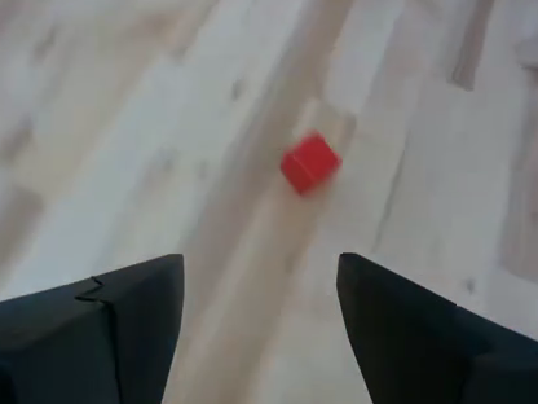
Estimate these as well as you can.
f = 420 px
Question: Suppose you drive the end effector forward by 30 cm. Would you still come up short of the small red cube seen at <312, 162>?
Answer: No.

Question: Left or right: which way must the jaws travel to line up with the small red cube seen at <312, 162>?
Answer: right

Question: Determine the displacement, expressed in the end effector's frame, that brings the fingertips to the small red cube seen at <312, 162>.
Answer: Right by 5.3 cm, down by 2.0 cm, forward by 19.2 cm.

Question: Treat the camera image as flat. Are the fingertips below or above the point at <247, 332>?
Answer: Above.

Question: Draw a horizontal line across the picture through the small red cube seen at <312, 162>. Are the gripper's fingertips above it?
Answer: No.

